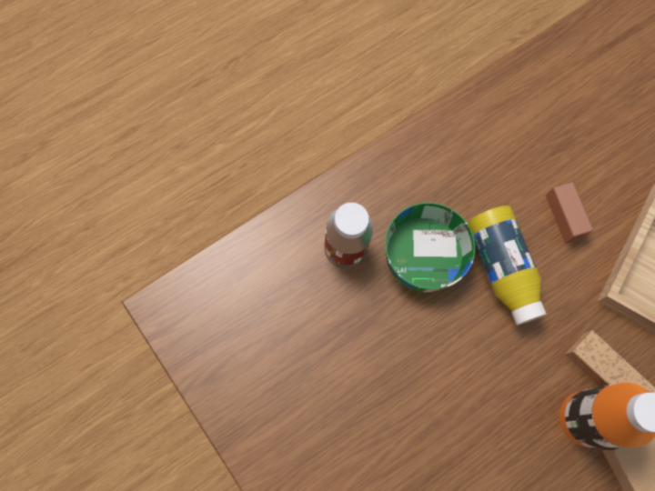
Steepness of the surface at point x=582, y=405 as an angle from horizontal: 90 degrees
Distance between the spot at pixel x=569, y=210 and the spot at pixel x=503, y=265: 10.0 centimetres
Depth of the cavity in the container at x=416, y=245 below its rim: 3.2 centimetres
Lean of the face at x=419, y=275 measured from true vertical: 90 degrees
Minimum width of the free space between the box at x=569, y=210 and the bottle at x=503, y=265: 5.0 centimetres
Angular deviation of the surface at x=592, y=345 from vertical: 90 degrees
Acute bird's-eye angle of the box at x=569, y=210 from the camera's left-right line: 73 degrees
